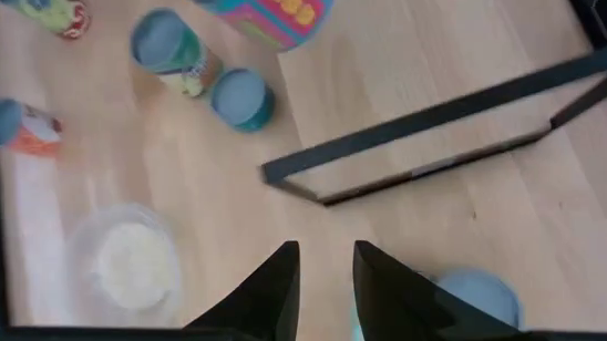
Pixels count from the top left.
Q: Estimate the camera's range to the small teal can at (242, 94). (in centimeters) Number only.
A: 38.5
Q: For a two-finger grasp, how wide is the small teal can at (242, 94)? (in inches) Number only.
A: 2.8
